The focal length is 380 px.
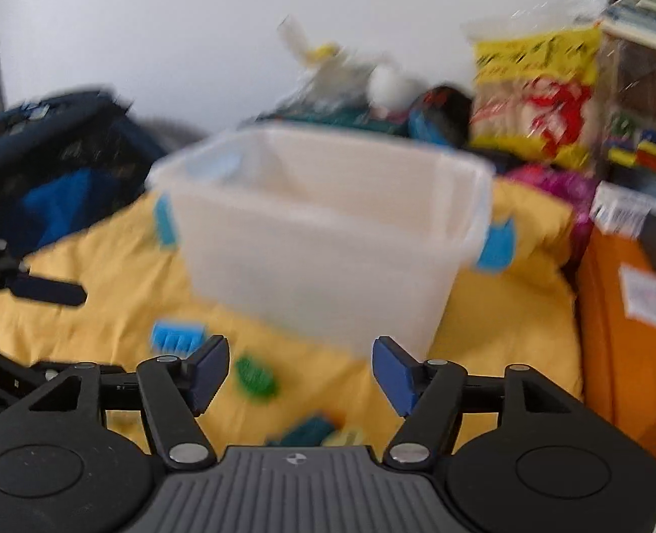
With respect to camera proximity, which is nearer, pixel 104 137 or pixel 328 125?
pixel 328 125

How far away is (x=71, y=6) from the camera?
3.087 ft

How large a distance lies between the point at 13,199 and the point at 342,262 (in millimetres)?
771

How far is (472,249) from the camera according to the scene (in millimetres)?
208

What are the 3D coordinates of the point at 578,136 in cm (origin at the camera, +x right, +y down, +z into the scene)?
(35.4, -17.6, 41.7)

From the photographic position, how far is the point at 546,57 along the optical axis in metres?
0.444

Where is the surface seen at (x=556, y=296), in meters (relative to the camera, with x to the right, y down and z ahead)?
(0.255, 0.035, 0.362)

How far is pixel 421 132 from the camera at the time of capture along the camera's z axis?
56.6 cm

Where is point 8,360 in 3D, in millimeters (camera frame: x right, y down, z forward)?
(-134, 42, 112)

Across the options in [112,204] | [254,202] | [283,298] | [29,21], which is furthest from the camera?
[29,21]

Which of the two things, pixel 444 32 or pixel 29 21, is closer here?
pixel 444 32

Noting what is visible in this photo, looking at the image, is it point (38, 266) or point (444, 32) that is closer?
point (38, 266)

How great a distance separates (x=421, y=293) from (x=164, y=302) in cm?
25.1

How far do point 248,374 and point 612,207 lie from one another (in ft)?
1.278

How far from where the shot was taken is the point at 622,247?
300mm

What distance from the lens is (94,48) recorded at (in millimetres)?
1009

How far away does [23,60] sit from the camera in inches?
49.24

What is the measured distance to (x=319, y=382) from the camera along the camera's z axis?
29.6 cm

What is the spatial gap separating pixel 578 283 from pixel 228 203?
42.6 cm

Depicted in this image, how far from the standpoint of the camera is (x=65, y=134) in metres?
0.551

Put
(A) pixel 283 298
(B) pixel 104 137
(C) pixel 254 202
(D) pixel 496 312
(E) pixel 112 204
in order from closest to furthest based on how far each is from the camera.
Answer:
1. (C) pixel 254 202
2. (A) pixel 283 298
3. (D) pixel 496 312
4. (E) pixel 112 204
5. (B) pixel 104 137

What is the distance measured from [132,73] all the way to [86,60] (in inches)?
12.45

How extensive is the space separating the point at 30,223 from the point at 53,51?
1151 millimetres
